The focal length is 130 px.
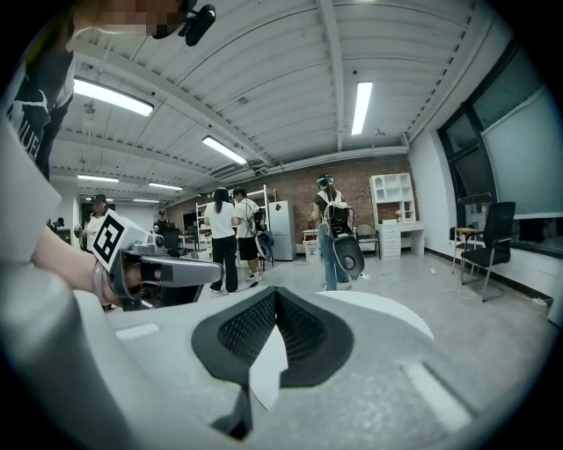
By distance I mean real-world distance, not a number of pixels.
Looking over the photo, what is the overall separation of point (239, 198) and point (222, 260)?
3.432ft

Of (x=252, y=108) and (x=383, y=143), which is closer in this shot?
(x=252, y=108)

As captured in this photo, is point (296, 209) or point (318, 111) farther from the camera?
point (296, 209)

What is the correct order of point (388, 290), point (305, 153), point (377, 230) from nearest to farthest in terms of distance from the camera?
point (388, 290) → point (377, 230) → point (305, 153)

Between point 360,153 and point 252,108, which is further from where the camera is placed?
point 360,153

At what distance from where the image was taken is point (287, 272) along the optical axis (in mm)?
2589

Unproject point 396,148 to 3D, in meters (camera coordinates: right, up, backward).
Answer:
(2.799, 1.803, -2.369)

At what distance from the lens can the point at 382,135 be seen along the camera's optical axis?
245.3cm

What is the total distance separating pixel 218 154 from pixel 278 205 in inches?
82.10

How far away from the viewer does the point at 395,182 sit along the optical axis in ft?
8.397

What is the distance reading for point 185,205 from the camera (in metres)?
5.158

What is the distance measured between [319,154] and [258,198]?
2.278 metres

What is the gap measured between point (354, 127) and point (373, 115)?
63.8 cm

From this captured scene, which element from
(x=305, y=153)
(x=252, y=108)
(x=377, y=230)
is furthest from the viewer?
(x=305, y=153)

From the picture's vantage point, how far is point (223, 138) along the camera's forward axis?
8.180 feet

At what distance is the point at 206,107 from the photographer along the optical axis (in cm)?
157.4

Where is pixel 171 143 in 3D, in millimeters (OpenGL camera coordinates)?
(-2410, 1759, -2225)

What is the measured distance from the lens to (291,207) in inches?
140.23

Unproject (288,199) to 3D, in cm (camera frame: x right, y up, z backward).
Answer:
(22.7, 69.4, -388.4)

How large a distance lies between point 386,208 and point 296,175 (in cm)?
258.3

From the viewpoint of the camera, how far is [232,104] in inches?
64.76

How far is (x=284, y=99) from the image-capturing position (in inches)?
66.14

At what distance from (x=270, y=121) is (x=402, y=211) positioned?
3.542 m
